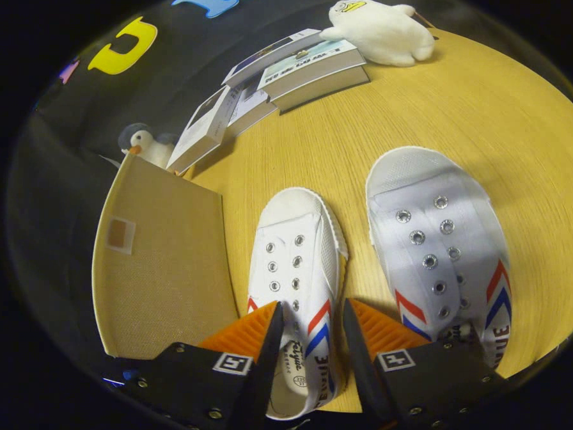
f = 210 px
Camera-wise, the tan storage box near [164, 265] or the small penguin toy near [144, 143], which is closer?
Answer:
The tan storage box
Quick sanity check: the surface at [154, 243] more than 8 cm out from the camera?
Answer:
Yes
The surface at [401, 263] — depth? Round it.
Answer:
11 cm
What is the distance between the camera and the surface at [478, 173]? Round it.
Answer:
12 cm
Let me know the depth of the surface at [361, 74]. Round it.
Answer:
23 cm
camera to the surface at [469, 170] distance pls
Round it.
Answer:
13 cm
